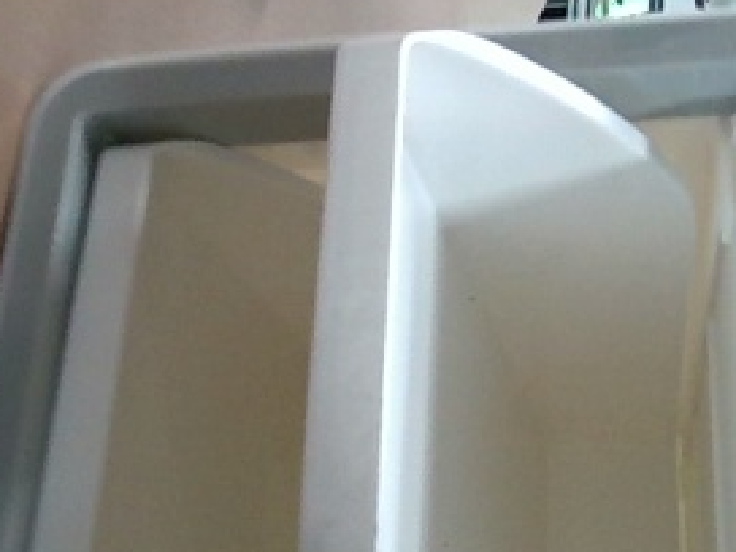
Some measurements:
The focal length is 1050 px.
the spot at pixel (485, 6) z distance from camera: 81.7 centimetres
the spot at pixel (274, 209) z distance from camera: 23.7 centimetres
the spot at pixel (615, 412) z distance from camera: 32.6 centimetres
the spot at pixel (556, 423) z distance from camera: 33.6 centimetres
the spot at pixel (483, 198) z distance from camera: 22.7 centimetres
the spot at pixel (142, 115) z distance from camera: 22.1 centimetres
